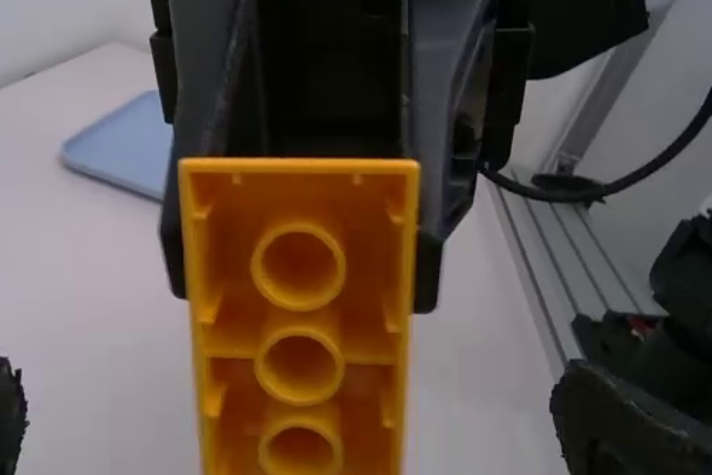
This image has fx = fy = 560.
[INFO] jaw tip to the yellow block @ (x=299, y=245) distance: 3.2 cm
